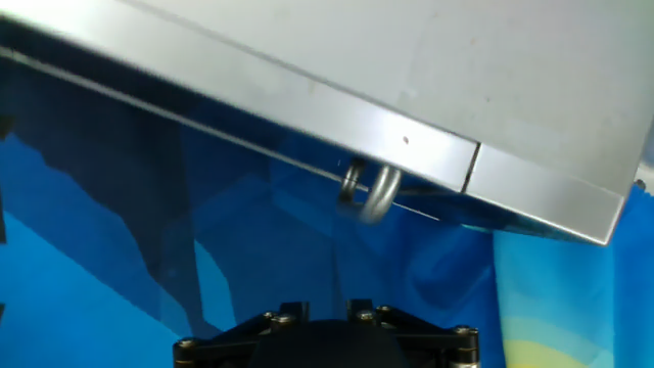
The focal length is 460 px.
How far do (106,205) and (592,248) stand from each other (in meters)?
0.482

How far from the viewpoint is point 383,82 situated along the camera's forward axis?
0.208 m

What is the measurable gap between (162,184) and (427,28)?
1.083 ft

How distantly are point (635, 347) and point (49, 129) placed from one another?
626 millimetres

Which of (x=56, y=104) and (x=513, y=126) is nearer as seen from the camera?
(x=513, y=126)

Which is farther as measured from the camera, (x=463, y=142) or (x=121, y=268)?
(x=121, y=268)

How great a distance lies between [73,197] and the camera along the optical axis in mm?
447

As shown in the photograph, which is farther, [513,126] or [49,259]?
[49,259]

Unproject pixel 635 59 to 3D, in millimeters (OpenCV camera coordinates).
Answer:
(146, -63, 222)

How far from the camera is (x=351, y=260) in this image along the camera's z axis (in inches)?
18.79

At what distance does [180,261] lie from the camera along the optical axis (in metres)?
0.458

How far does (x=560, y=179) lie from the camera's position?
0.219m

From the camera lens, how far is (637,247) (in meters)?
0.490

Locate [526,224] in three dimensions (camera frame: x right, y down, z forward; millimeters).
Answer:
(102, 18, 241)

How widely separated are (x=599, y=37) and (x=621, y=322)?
374mm

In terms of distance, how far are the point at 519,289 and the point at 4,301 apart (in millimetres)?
504

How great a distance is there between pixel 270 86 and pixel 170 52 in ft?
0.145

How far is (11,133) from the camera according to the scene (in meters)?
0.440

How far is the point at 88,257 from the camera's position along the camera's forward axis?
448 mm

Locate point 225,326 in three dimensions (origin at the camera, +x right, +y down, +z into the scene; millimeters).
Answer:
(-105, 136, 463)

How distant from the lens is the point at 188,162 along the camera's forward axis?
45.9 cm
